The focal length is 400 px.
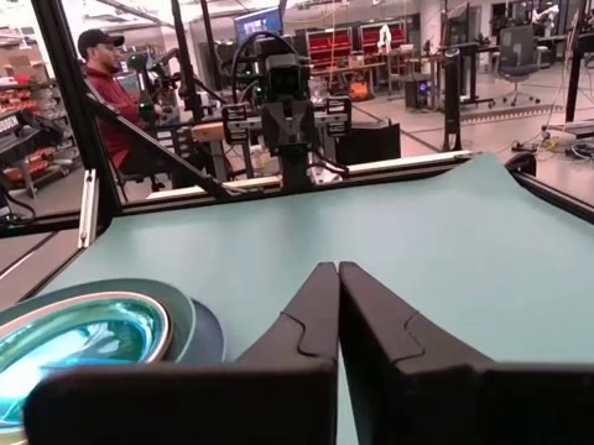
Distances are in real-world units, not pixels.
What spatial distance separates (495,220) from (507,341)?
243mm

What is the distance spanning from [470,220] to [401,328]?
522 millimetres

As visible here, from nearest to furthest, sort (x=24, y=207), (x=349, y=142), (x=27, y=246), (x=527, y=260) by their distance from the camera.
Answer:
1. (x=527, y=260)
2. (x=27, y=246)
3. (x=24, y=207)
4. (x=349, y=142)

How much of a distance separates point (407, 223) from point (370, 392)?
51.2 centimetres

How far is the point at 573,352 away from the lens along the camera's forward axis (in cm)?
31.2

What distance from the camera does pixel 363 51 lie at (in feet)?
14.594

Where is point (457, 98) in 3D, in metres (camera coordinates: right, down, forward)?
(1.345, -1.044, 3.366)

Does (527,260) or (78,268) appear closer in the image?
(527,260)

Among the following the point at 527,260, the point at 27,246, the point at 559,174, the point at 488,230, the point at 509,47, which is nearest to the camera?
the point at 527,260

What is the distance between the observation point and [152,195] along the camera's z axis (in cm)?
82.3

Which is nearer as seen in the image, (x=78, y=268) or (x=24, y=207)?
(x=78, y=268)

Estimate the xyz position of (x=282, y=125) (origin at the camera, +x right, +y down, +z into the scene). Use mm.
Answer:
(-20, -138, 572)

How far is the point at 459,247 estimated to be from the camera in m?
0.483

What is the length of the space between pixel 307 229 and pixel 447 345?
0.523 m

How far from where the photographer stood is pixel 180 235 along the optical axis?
2.061 feet

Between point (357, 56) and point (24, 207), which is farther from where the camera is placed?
point (357, 56)

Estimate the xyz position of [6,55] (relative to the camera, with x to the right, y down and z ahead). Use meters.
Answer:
(-2.881, -1.666, 3.939)

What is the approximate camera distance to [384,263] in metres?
0.472

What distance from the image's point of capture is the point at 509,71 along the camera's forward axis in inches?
166.05

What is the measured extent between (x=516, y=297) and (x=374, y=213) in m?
0.257

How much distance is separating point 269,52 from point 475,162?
0.401 metres

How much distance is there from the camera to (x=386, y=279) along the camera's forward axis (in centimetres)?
44.1

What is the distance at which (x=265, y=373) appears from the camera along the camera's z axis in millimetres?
35
